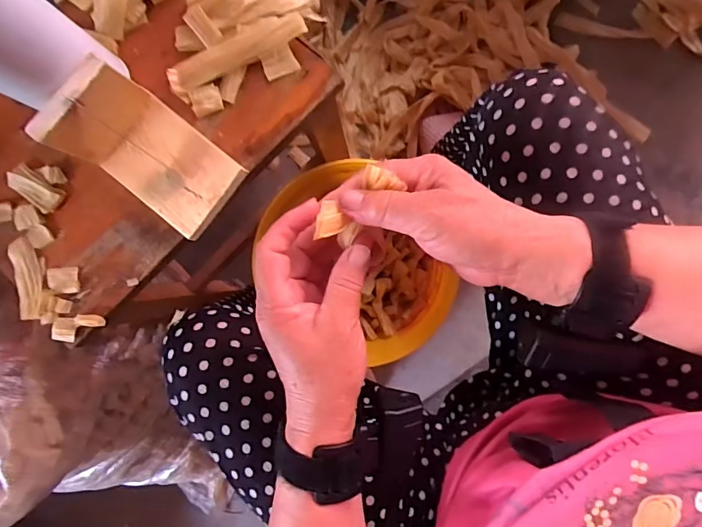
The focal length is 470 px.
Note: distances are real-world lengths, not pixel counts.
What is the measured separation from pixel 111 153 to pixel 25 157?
96 millimetres

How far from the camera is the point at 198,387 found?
37.8 centimetres

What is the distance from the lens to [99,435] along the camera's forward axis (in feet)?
1.882

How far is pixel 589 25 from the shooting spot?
31.85 inches

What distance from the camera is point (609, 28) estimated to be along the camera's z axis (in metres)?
0.799

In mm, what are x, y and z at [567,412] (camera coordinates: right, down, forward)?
(159, 109, 344)

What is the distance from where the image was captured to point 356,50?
0.850 meters

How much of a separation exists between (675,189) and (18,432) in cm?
94.7

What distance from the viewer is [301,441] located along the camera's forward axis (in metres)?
0.284

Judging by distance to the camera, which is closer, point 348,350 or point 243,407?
point 348,350

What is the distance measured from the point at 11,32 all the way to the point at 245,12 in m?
0.183

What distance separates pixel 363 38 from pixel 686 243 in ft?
2.384

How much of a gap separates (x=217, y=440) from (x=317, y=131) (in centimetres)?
33.9

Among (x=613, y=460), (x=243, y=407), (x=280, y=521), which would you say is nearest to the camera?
(x=613, y=460)

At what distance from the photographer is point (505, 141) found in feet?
1.184

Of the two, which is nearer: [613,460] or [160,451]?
[613,460]

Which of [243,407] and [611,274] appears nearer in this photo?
[611,274]

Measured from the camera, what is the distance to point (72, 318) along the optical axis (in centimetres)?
42.3

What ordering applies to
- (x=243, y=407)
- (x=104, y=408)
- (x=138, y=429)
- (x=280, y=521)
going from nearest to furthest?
1. (x=280, y=521)
2. (x=243, y=407)
3. (x=104, y=408)
4. (x=138, y=429)

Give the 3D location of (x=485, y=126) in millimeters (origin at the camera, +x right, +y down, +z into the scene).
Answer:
(108, -109, 378)

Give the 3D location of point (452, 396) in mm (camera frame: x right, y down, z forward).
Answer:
(104, 135, 480)

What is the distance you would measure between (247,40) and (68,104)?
0.499 ft

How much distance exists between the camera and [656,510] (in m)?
0.214
